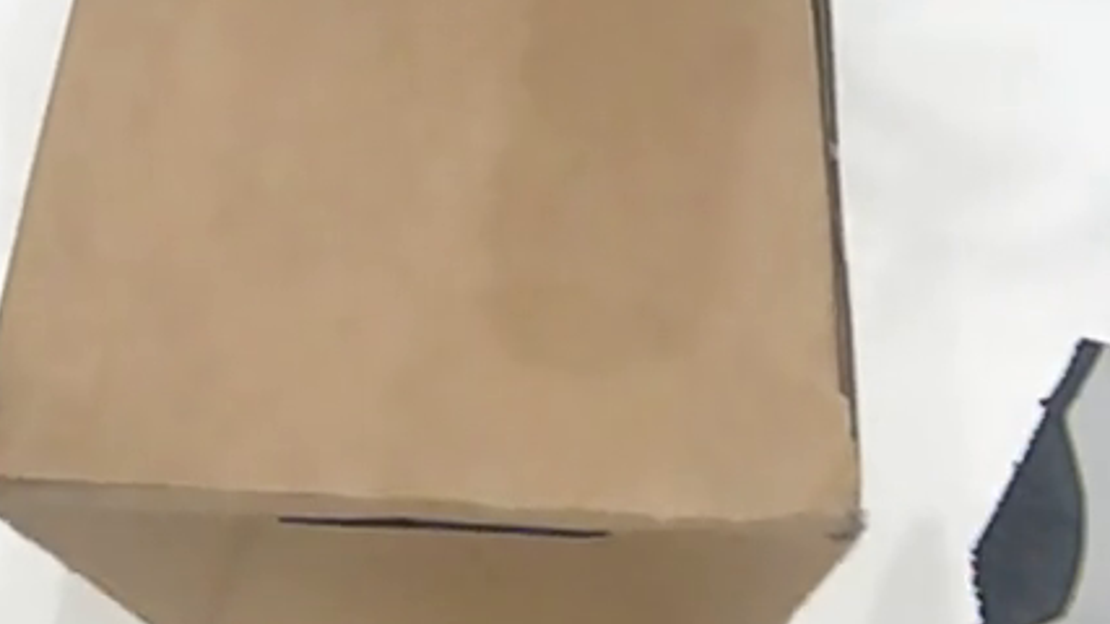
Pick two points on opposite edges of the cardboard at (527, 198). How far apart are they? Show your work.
Physical size: about 7.8 cm
Opposite edges: (27, 194), (838, 202)
Size in pixels = sqrt((838 - 27)^2 + (202 - 194)^2) = 811 px
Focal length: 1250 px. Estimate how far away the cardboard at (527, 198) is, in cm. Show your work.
Depth = focal length * physical size / size in pixels = 1250 * 7.8 / 811 = 12.0 cm
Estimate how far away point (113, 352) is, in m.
0.113
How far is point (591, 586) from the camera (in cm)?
12.5
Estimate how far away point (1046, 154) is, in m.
0.213
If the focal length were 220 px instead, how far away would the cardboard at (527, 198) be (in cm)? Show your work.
Depth = focal length * physical size / size in pixels = 220 * 7.8 / 811 = 2.1 cm
